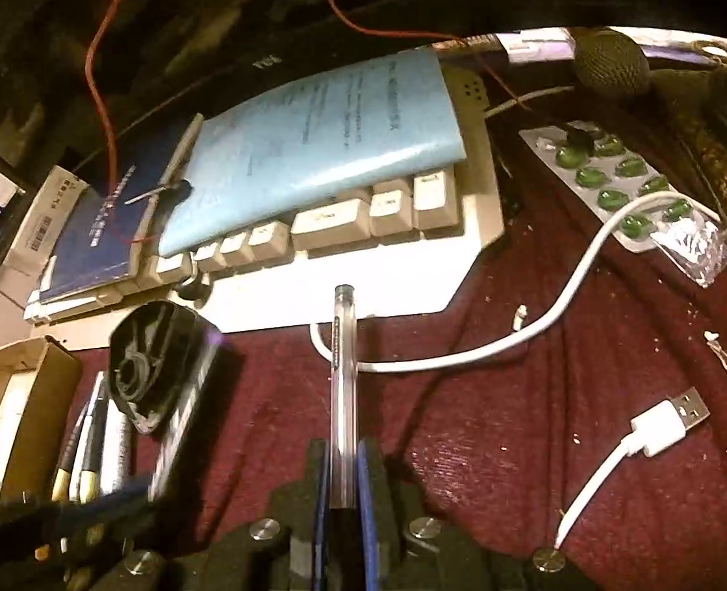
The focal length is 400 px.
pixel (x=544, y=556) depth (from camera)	6 centimeters
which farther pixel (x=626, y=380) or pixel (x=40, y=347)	pixel (x=40, y=347)
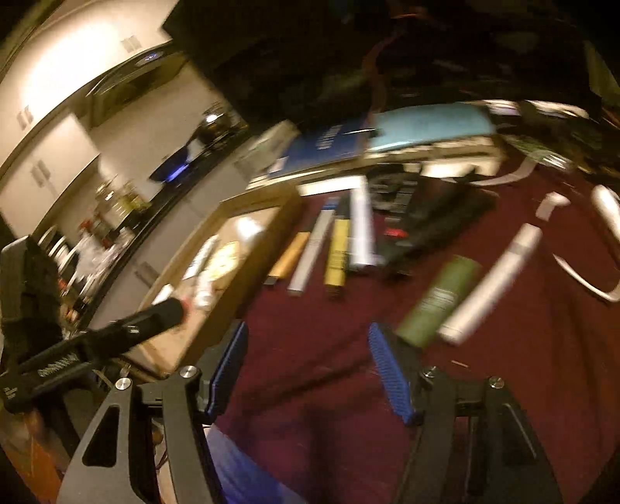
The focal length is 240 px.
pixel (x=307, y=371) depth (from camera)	17 centimeters
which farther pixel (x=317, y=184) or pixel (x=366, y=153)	pixel (x=317, y=184)
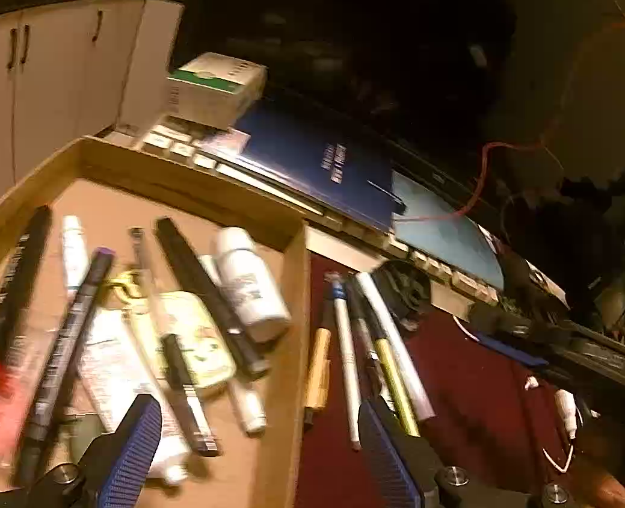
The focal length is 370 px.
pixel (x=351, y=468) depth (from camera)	20 centimeters
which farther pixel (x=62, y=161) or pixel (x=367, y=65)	pixel (x=367, y=65)
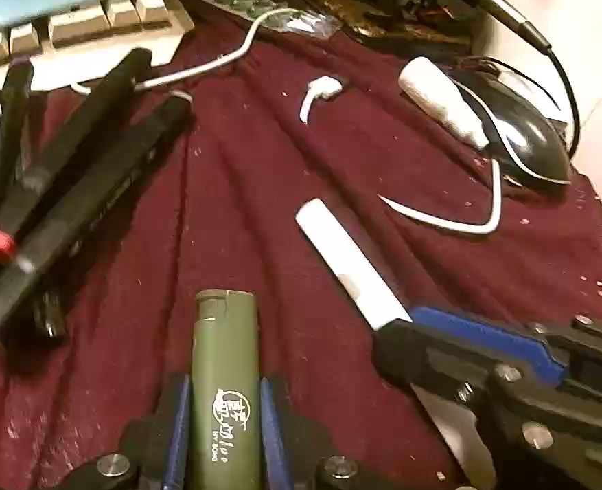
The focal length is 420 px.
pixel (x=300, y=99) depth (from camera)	22 centimeters
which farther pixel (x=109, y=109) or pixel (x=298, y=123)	pixel (x=298, y=123)
